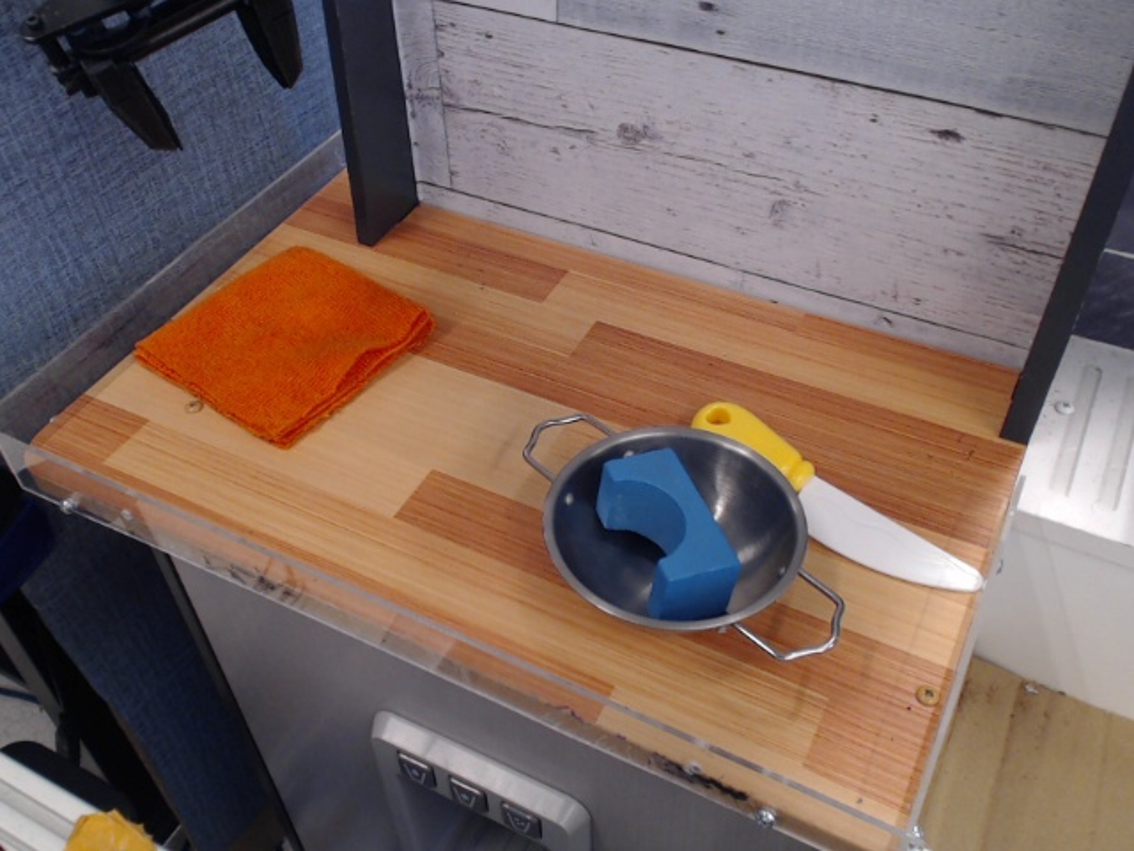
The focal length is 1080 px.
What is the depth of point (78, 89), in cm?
40.1
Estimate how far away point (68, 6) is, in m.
0.384
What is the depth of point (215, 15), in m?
0.411
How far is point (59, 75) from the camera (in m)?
0.394
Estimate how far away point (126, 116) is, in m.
0.411
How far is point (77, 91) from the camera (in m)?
0.401
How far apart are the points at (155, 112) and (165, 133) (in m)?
0.012
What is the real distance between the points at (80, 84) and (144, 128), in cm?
2.7
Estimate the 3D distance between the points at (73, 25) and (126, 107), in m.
0.035
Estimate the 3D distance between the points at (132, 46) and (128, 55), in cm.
0.4
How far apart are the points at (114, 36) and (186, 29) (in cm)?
2.6
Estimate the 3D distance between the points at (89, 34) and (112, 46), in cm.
0.9
